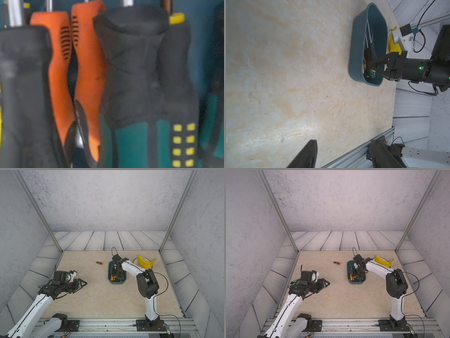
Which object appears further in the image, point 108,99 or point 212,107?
point 212,107

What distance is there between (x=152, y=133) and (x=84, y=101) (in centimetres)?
3.0

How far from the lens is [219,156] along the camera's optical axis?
0.395 ft

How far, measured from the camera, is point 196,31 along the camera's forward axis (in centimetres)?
12.4

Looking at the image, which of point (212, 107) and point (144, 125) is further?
point (212, 107)

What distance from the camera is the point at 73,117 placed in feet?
0.365

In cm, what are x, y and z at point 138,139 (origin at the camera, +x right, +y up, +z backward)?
(0.8, -1.9, -9.4)

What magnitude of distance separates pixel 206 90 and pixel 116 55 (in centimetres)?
6.2

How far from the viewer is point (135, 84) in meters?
0.093

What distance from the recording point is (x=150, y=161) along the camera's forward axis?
0.094 meters

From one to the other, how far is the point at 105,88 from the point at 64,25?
3.4cm

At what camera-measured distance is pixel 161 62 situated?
0.336 ft

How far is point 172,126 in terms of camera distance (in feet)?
0.371

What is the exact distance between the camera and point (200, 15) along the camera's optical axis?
121mm

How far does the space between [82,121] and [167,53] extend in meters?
0.046

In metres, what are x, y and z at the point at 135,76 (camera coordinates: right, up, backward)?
(0.008, 0.003, -0.093)

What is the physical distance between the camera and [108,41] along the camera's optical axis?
3.62 inches

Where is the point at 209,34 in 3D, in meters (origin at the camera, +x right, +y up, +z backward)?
(0.043, 0.023, -0.125)

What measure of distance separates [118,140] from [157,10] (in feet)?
0.161
